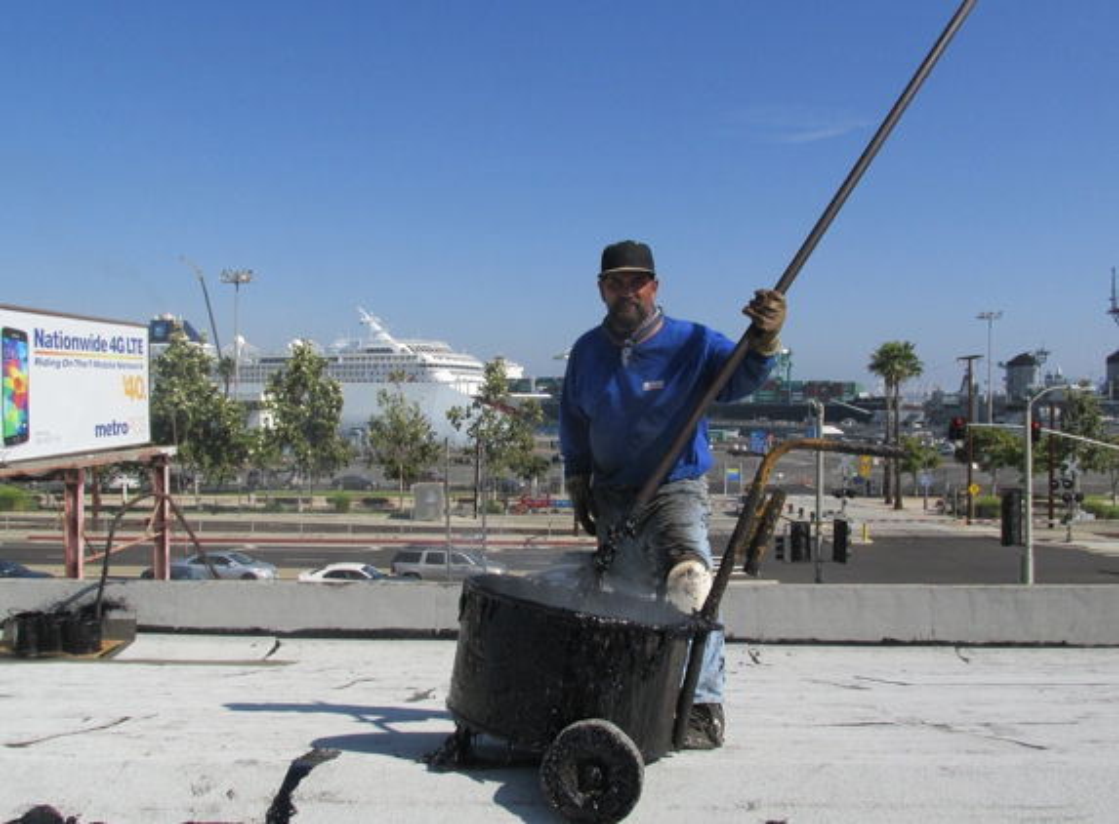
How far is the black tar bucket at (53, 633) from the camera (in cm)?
522.3
